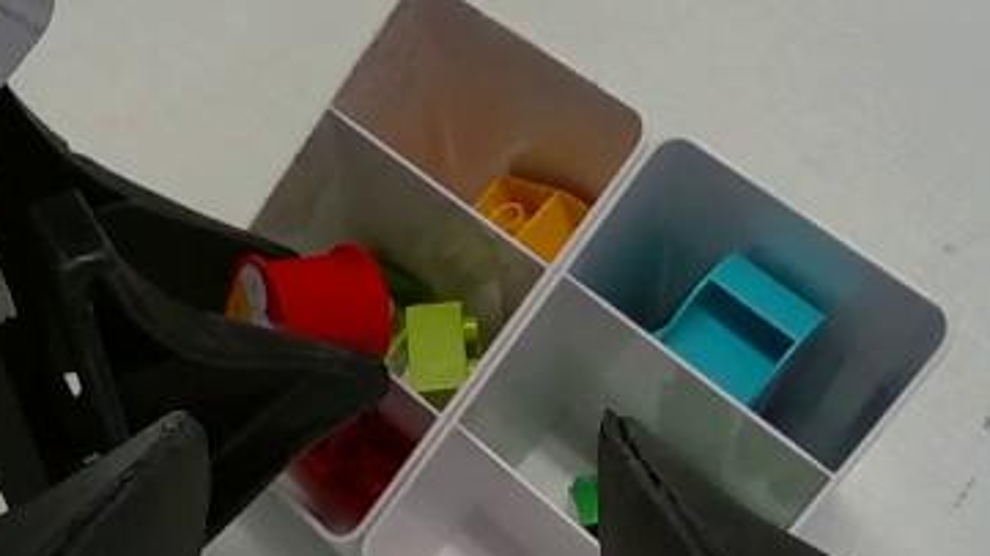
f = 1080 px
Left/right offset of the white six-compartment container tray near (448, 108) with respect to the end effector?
0.6 cm right.
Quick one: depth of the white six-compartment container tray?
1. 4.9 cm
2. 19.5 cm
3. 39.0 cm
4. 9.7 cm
3. 39.0 cm
